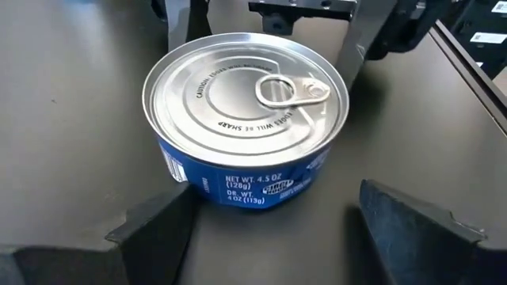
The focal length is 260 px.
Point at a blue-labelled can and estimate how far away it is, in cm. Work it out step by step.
Location: (247, 119)
Opposite edges: (153, 66), (324, 158)
Size in pixels = √((324 − 153)² + (158 − 66)²) = 194 px
Physical size ≈ 7.7 cm
Distance = focal length × physical size ÷ size in pixels = 260 × 7.7 ÷ 194 = 10.3 cm
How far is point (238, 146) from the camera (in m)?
0.088
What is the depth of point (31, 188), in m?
0.112
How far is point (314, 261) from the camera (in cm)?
9.8
